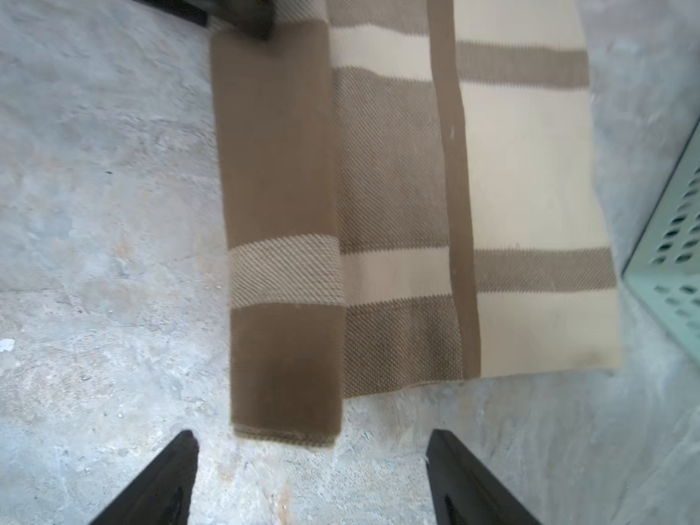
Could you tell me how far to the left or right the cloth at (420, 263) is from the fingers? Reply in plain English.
For the fingers to line up with the cloth at (420, 263), the hand should shift 75 mm right.
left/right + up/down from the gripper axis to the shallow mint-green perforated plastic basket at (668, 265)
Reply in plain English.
To center the shallow mint-green perforated plastic basket at (668, 265) on the tool axis, the gripper moves 276 mm right and 21 mm down.
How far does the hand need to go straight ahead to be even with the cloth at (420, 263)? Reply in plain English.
The along-axis distance from the fingertips to the cloth at (420, 263) works out to 137 mm.
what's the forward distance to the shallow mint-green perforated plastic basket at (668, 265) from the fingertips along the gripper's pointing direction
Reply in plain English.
The gripper's remaining advance to be level with the shallow mint-green perforated plastic basket at (668, 265) is 153 mm.
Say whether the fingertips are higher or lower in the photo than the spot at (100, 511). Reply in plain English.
In the photo, the fingertips appear higher than the spot at (100, 511).
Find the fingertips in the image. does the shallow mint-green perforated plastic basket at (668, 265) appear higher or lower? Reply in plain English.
The shallow mint-green perforated plastic basket at (668, 265) is higher in the image.
